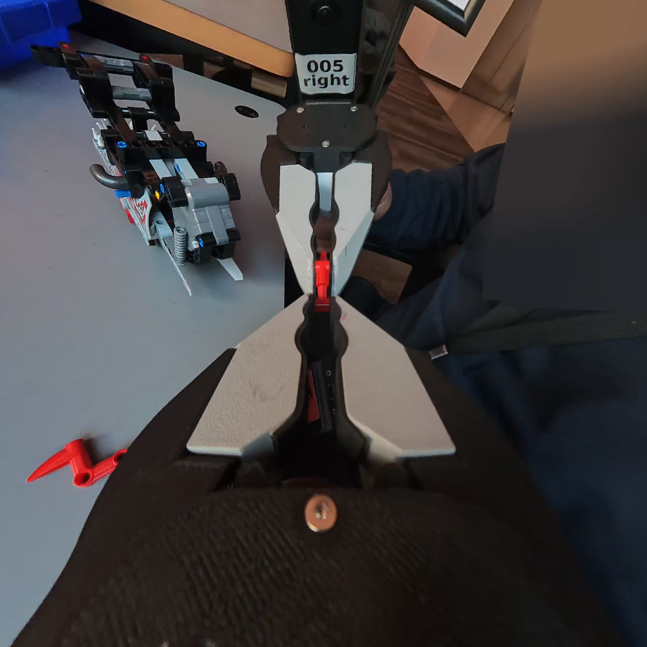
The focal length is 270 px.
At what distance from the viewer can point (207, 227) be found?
0.526ft

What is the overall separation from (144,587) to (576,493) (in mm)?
190

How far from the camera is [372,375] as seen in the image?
3.33 inches

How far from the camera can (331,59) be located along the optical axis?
17.4cm

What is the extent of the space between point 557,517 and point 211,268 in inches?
11.16

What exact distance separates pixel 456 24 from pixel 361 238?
0.593 meters

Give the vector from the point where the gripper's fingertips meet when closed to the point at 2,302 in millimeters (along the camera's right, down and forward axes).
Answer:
(-200, 2, 17)

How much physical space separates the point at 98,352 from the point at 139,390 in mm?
37

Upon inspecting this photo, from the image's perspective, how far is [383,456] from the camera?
2.57 inches

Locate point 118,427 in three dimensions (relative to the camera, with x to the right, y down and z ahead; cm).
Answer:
(-11.6, 5.9, 15.4)

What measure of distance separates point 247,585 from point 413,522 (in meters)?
0.029

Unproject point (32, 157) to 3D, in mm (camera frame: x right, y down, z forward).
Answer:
(-256, -146, 239)

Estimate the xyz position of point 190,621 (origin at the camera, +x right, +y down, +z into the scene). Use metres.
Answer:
(-0.019, 0.042, 0.039)

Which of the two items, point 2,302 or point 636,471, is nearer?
point 636,471

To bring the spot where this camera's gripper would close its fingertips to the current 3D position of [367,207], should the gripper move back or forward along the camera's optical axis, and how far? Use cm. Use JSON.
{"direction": "forward", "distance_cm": 2.1}

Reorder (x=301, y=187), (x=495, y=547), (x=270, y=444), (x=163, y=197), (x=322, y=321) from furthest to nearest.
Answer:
(x=322, y=321), (x=301, y=187), (x=163, y=197), (x=270, y=444), (x=495, y=547)

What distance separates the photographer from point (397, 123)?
9.406 feet

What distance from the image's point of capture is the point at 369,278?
4.556ft

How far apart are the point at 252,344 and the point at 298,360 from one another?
1.9 cm

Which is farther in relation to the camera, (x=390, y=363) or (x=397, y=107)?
(x=397, y=107)

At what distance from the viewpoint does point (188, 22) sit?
1.263 ft

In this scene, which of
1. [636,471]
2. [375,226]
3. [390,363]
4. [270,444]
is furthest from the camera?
[375,226]

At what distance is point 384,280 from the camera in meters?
1.414

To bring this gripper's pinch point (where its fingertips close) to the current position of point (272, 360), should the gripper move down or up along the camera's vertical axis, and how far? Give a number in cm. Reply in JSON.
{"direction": "down", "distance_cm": 2.7}

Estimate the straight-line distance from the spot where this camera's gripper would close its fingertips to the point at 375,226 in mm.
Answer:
227

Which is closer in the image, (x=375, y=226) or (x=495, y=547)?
(x=495, y=547)

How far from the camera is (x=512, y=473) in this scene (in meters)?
0.060
